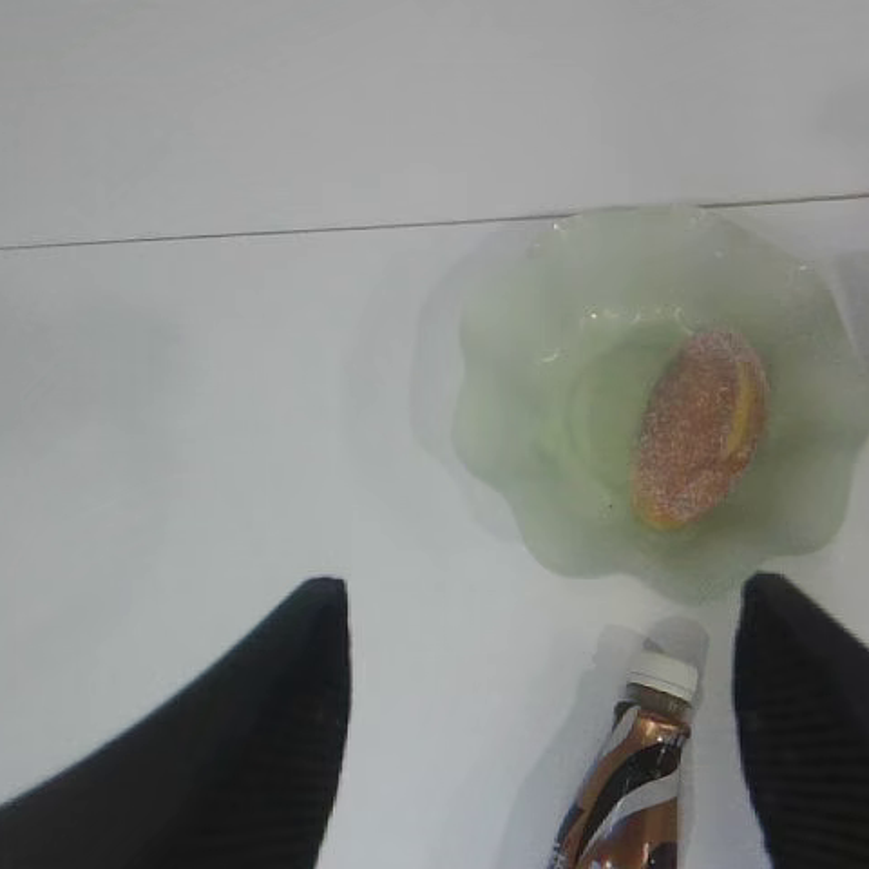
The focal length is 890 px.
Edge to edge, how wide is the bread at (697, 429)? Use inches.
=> 2.4 inches
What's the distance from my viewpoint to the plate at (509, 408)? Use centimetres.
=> 48.6 centimetres
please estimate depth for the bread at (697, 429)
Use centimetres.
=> 44.7 centimetres
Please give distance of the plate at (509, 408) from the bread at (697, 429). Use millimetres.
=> 104 millimetres
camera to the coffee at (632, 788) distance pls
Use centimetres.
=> 40.8 centimetres
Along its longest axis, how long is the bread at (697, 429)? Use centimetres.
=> 11.4 centimetres
